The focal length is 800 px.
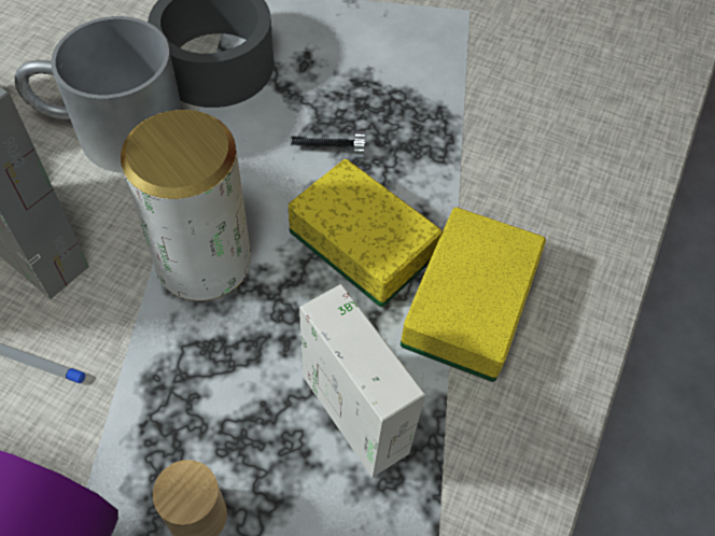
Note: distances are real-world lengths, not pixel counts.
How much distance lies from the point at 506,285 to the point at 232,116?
26.0 centimetres

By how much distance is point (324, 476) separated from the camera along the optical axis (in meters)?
0.477

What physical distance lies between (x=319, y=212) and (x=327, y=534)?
8.16 inches

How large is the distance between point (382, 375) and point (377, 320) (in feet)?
0.405

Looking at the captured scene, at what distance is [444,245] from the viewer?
530 millimetres

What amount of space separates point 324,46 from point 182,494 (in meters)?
0.403

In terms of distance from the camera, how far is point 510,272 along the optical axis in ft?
1.709

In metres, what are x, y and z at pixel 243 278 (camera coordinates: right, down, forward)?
(-0.078, 0.007, 0.543)

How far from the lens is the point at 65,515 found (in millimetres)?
305

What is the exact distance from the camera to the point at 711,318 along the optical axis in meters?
1.388

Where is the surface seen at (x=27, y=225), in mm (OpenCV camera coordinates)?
(-199, -26, 473)

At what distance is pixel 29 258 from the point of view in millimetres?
492

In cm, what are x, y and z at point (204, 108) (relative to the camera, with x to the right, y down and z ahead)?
(-12.2, -12.7, 63.1)

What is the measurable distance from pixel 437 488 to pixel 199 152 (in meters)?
0.241

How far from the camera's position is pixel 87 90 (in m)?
0.603

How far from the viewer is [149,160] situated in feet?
1.459

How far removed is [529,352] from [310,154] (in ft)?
0.727

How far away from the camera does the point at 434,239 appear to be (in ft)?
1.748
